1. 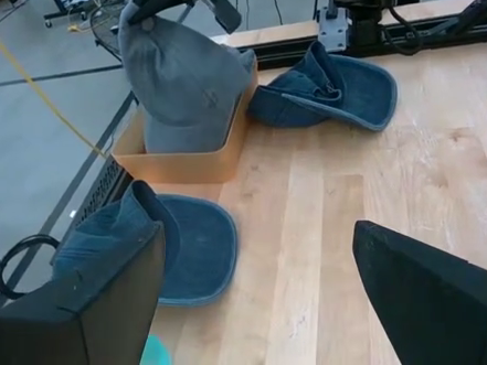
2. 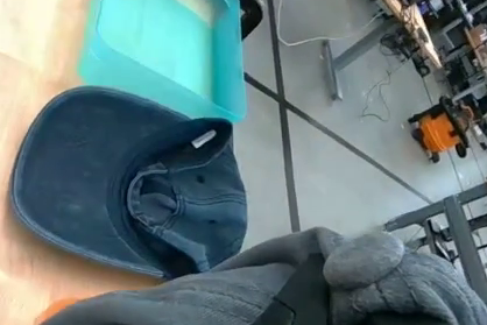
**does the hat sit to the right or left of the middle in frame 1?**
Right

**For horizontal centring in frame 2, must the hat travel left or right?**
Right

